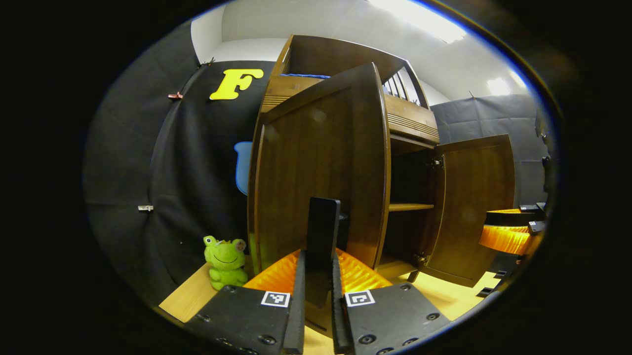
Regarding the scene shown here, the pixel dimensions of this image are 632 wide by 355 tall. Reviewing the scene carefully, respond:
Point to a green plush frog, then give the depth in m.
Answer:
(224, 262), 0.365 m

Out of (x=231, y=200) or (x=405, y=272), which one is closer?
(x=405, y=272)

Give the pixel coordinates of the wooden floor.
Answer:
(439,296)

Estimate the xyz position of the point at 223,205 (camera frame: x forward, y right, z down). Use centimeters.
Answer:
(68.0, -45.1, 14.7)

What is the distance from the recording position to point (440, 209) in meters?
0.381

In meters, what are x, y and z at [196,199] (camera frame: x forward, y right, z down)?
(0.633, -0.601, 0.120)

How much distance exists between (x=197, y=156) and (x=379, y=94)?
2.750 feet

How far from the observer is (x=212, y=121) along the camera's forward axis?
664mm

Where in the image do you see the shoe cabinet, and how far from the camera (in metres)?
[410, 123], 0.389 metres

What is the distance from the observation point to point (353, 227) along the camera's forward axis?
0.144 metres

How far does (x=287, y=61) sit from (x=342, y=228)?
2.587ft

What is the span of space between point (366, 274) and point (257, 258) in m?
0.323

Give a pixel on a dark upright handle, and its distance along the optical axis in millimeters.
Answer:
(323, 231), 113 millimeters

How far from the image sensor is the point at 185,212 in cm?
60.7

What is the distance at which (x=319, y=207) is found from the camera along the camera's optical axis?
0.388ft

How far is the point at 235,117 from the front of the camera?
709mm

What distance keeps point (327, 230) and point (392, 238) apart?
0.675 m

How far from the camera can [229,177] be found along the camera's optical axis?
2.283ft

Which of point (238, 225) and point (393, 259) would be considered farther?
point (238, 225)

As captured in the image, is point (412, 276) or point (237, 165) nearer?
point (412, 276)

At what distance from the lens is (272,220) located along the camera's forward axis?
269 mm
